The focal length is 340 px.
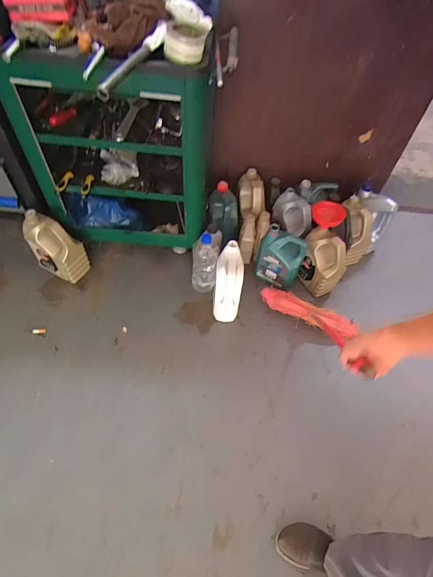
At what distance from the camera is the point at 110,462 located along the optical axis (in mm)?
1069

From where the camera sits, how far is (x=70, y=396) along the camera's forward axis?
3.834ft

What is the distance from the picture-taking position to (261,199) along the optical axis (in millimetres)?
1549

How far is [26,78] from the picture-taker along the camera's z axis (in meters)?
1.016

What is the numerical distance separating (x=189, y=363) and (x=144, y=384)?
18.5 cm

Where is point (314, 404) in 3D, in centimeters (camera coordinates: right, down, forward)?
(37.0, 44.0, 123.7)

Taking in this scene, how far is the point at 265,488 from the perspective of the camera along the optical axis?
1045 mm

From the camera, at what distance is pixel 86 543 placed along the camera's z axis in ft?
3.064

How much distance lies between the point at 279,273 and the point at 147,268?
611 mm

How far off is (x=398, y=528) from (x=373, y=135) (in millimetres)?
1490

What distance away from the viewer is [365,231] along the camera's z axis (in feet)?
5.085

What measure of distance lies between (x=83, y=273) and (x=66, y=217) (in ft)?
0.805

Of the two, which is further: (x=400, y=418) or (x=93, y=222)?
(x=93, y=222)

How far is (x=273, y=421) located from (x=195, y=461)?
307 millimetres

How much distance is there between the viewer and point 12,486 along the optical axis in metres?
0.977

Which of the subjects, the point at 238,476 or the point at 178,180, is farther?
the point at 178,180

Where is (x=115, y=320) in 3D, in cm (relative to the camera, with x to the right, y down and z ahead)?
(-41.3, 13.5, 138.3)

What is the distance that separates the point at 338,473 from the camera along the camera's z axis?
1111mm

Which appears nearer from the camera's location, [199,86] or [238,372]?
[199,86]

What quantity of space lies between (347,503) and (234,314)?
0.761 metres

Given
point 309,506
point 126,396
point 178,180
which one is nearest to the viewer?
point 309,506

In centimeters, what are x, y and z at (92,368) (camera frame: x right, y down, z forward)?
(-45.7, 29.8, 123.7)

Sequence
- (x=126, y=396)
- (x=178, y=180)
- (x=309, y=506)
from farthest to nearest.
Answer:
(x=178, y=180) > (x=126, y=396) > (x=309, y=506)
